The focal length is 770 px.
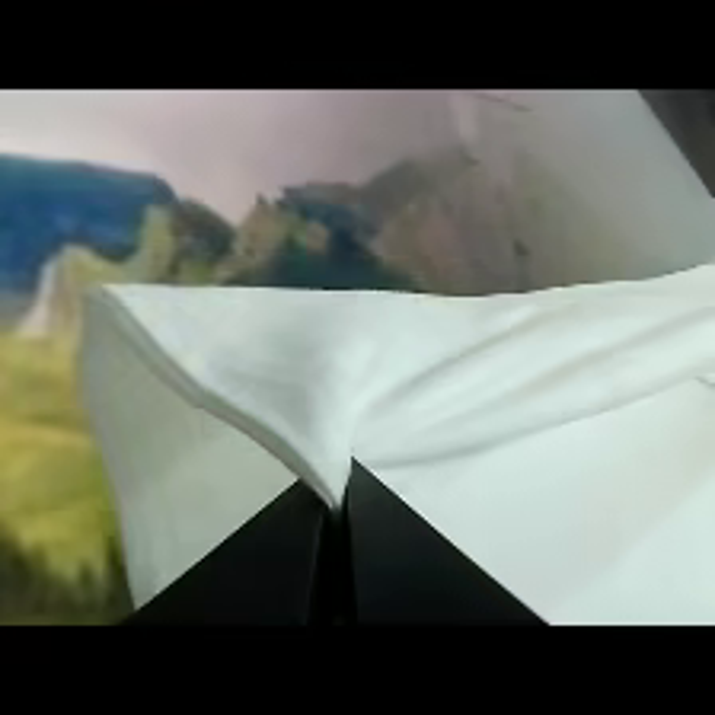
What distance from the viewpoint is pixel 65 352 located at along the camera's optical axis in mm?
276

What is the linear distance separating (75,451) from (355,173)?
0.218 m

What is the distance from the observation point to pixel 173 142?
333mm

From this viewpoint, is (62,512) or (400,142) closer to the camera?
(62,512)

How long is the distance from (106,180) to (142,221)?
0.021 meters

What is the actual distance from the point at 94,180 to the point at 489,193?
281mm

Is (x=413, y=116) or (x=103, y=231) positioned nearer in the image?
(x=103, y=231)

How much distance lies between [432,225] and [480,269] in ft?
0.152

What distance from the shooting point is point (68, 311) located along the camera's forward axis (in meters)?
0.281

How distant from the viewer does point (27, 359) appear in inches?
10.50

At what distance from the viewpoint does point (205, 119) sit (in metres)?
0.348

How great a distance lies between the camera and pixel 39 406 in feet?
0.869

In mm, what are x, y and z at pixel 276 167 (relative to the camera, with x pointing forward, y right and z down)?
(368, -27, -97)

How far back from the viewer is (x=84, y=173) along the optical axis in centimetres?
30.1

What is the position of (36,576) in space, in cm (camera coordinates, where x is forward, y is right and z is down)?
(25.3, -9.8, 6.8)

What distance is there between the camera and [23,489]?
10.08 inches

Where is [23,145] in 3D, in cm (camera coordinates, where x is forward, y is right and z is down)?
(28.7, -11.6, -8.4)

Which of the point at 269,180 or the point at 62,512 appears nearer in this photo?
the point at 62,512

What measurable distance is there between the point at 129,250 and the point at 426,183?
0.212 m

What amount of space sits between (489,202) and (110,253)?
0.281 metres

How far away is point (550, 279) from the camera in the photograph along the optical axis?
52.8 cm
